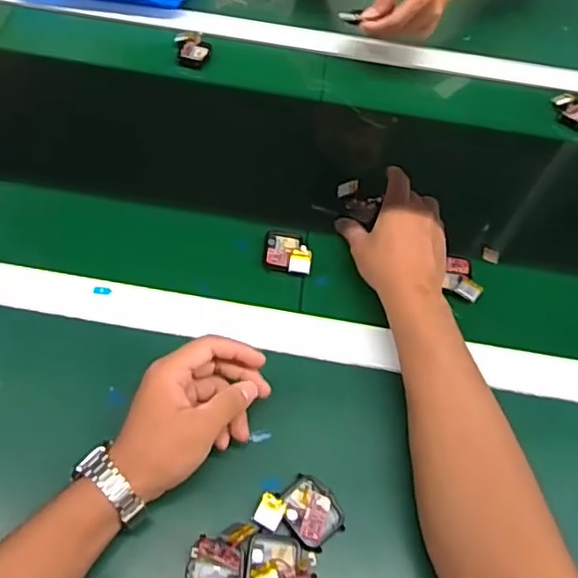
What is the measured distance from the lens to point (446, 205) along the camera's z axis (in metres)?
1.307

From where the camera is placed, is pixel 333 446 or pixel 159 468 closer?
pixel 159 468

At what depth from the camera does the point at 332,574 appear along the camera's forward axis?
427mm

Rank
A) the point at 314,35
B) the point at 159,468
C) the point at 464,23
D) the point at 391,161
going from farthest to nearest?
the point at 391,161, the point at 464,23, the point at 314,35, the point at 159,468

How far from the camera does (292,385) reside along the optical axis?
49.6cm

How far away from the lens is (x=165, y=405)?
398 mm

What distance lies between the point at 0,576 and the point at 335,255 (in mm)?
366

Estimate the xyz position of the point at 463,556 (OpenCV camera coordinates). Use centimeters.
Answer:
(11.0, 16.9, 39.2)

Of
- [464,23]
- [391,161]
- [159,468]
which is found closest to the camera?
[159,468]

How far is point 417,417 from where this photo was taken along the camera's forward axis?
448 mm

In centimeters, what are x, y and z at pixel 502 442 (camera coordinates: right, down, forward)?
(14.7, 10.5, 42.3)

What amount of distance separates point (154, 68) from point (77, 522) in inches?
21.11

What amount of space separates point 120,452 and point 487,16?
822mm

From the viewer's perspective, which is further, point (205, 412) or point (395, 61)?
point (395, 61)

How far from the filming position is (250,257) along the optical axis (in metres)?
0.559

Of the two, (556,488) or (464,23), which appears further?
(464,23)

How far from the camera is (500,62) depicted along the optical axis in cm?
76.6

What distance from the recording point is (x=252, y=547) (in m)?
0.422

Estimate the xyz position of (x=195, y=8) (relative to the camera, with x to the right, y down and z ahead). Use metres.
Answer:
(-0.124, -0.373, 0.750)

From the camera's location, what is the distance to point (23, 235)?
1.780ft

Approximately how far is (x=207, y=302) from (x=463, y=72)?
1.608ft

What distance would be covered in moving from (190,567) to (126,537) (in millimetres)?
48

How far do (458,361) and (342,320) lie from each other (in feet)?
0.371
